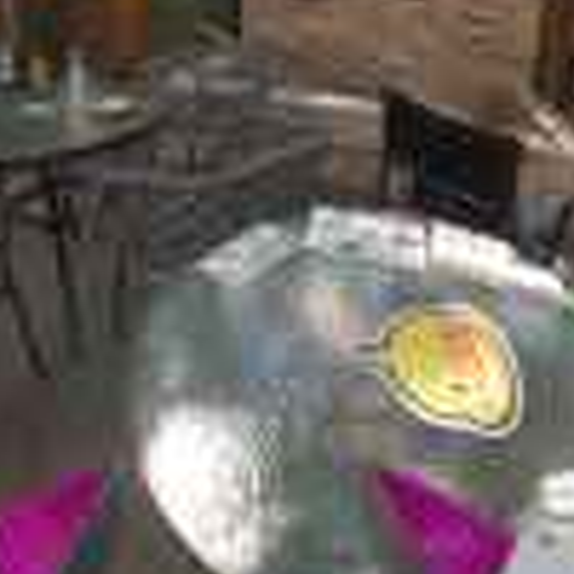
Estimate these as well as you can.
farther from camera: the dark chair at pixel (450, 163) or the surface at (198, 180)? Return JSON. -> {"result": "dark chair at pixel (450, 163)"}
